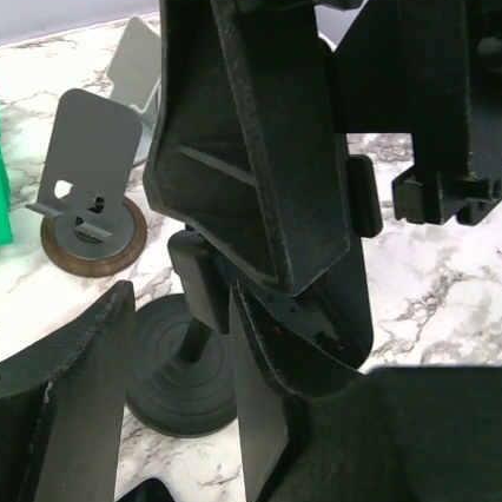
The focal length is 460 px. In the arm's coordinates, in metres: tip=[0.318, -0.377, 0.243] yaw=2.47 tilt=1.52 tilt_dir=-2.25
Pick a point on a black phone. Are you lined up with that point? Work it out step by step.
Black phone: at (158, 491)
Spot straight below the gripper: (182, 291)
Offset right in the image ~ 0.013 m (measured in the arm's xy plane; from this camera angle, the point appears left of the landing spot)
Offset up in the image ~ -0.029 m
Image right, in the arm's axes = (cos(yaw), sin(yaw)) = (cos(2.47), sin(2.47)) = (-0.783, 0.622)
Image up, in the arm's axes = (-sin(yaw), cos(yaw)) = (-0.622, -0.783)
Move = offset right * image right + offset up * image up = 0.013 * (-0.783, 0.622) + (-0.029) * (-0.622, -0.783) = (0.008, 0.031) m
Goal = tip + move = (0.318, -0.377) + (0.008, 0.031) = (0.326, -0.346) m
Distance to move = sqrt(0.008**2 + 0.031**2) = 0.032 m
Lined up (within 0.02 m)? 0.032 >= 0.02, so no
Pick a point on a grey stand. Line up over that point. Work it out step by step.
Grey stand: at (96, 130)
Spot straight below the gripper: (182, 291)
Offset right in the image ~ -0.055 m
Offset up in the image ~ 0.188 m
Image right, in the arm's axes = (cos(yaw), sin(yaw)) = (cos(2.47), sin(2.47)) = (-0.783, 0.622)
Image up, in the arm's axes = (-sin(yaw), cos(yaw)) = (-0.622, -0.783)
Move = offset right * image right + offset up * image up = -0.055 * (-0.783, 0.622) + 0.188 * (-0.622, -0.783) = (-0.074, -0.181) m
Goal = tip + move = (0.318, -0.377) + (-0.074, -0.181) = (0.244, -0.558) m
Distance to move = sqrt((-0.074)**2 + (-0.181)**2) = 0.196 m
Lined up to begin with (within 0.02 m)? 0.196 >= 0.02, so no
